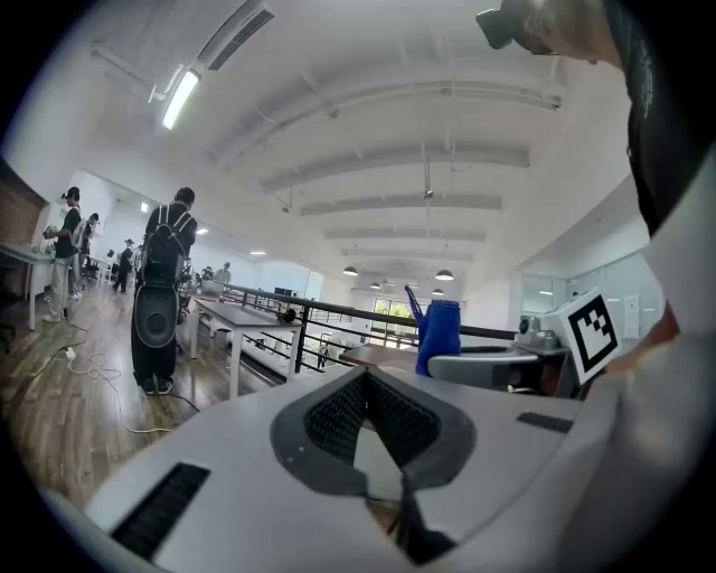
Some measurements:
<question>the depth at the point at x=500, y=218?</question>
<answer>3160 millimetres.</answer>
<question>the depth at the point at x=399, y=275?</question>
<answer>6276 millimetres.</answer>
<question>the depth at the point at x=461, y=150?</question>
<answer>2069 millimetres.</answer>
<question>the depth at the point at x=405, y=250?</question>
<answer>6032 millimetres.</answer>
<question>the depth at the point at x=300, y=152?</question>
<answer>2631 millimetres.</answer>
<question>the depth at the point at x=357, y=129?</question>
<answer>2124 millimetres.</answer>
